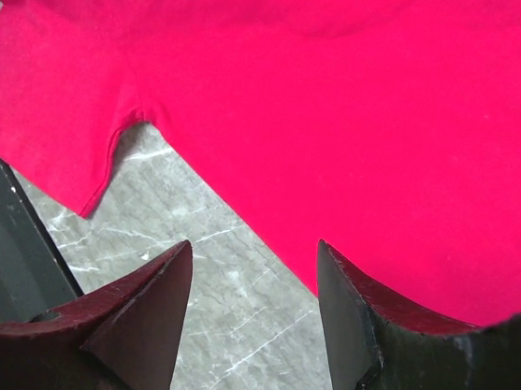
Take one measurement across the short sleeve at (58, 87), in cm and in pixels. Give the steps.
True span ≈ 14.5 cm
Edge pixels: (16, 169), (90, 28)
Apparent span = √((90 − 16)² + (169 − 28)²) = 159 px
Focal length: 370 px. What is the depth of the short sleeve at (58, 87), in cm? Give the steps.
Distance from the camera = focal length × true span ÷ apparent span = 370 × 14.5 ÷ 159 = 33.7 cm
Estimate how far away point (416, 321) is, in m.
0.073
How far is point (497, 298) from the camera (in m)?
0.237
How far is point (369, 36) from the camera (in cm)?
25.0
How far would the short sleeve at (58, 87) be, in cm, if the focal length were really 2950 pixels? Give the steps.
Distance from the camera = focal length × true span ÷ apparent span = 2950 × 14.5 ÷ 159 = 269.0 cm
